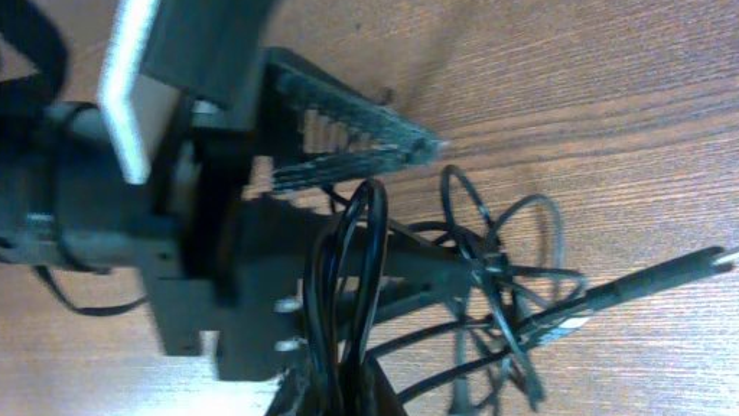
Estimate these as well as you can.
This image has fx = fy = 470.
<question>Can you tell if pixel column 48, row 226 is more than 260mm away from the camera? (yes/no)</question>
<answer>No.</answer>
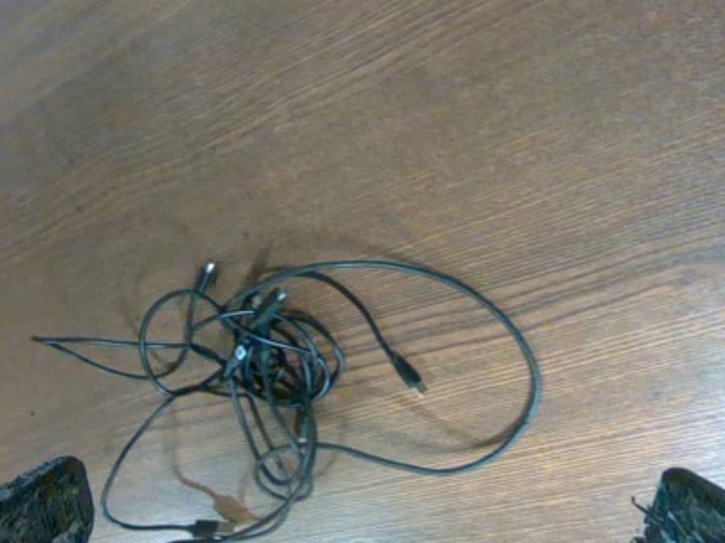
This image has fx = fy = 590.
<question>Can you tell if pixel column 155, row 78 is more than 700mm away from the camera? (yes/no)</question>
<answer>No.</answer>
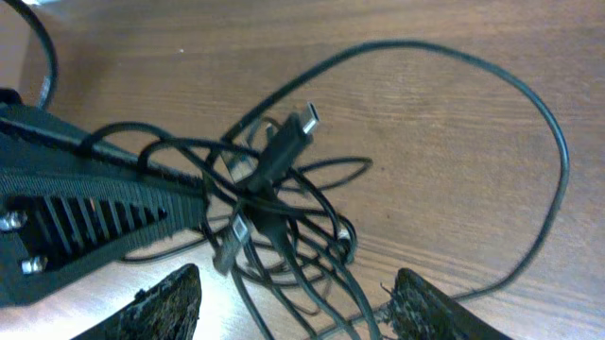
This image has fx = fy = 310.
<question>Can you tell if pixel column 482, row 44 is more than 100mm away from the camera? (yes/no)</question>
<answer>Yes.</answer>
